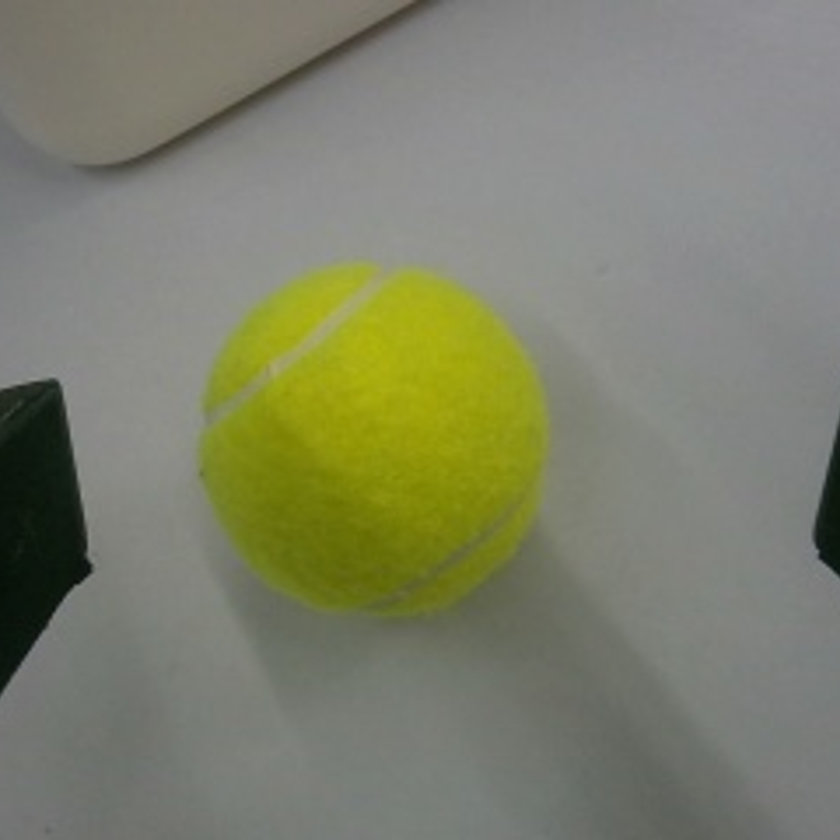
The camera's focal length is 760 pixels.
The camera sees the ball seen at x=376, y=421 at a depth of 12 cm.
The ball seen at x=376, y=421 has a width of 6 cm.
